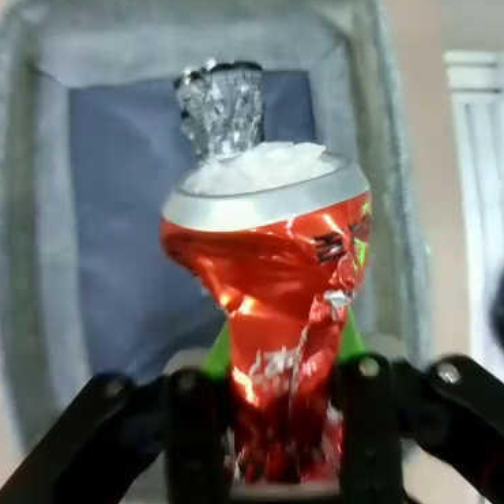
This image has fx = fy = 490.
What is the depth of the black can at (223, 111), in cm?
28.7
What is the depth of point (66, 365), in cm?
28.2
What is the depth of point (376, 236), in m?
0.29
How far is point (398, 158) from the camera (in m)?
0.25
